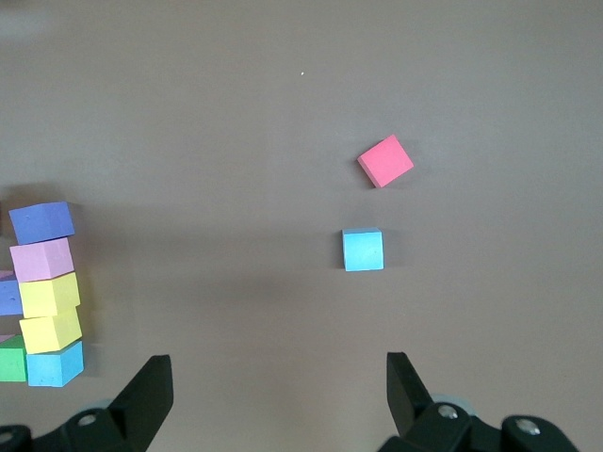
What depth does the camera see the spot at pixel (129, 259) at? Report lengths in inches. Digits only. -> 25.9
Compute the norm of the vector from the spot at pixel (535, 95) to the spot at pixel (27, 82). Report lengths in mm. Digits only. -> 858
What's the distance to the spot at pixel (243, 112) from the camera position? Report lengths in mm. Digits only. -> 614
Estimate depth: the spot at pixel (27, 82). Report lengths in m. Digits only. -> 0.632
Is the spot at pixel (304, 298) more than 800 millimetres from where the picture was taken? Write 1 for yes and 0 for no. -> 0
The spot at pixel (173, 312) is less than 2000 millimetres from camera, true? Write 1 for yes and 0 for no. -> 1
